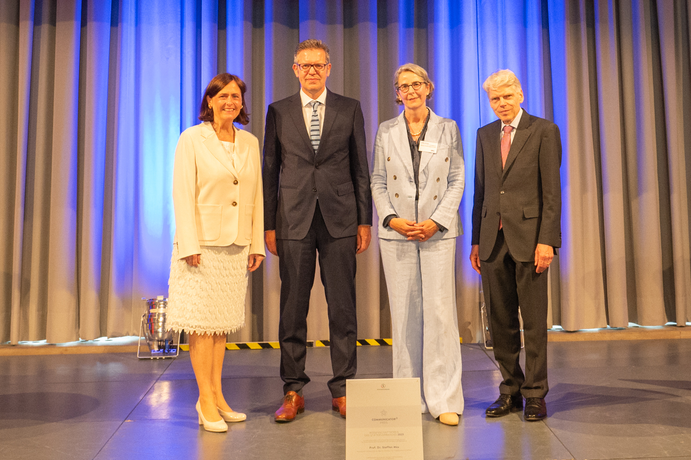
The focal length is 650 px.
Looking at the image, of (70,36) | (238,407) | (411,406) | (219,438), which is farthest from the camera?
(70,36)

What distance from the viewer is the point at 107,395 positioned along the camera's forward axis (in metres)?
3.44

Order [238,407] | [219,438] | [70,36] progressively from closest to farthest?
[219,438]
[238,407]
[70,36]

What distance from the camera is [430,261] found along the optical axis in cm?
284

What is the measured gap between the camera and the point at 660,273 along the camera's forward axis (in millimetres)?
5017

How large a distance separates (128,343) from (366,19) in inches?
121

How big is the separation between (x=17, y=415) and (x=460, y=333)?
3.03 m

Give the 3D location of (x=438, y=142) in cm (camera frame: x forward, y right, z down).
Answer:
(287, 42, -39)

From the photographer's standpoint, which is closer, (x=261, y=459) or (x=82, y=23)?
(x=261, y=459)

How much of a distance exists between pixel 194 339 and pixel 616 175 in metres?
3.66

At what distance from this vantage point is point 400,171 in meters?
2.87

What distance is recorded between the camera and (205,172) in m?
2.77

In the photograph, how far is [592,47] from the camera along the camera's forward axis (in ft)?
17.0

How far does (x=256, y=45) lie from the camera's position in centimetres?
511

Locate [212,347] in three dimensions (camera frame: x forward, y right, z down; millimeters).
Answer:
(2854, -582, 516)

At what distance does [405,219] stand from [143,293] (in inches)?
110

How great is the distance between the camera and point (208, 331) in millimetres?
2784

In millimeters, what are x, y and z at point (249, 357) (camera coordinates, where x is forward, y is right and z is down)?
(4484, -659, 877)

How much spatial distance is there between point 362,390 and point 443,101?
3.41 metres

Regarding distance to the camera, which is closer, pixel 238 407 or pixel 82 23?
pixel 238 407

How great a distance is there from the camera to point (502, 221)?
9.33 feet

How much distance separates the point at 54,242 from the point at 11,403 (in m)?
1.76

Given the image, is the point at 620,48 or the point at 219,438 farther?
the point at 620,48
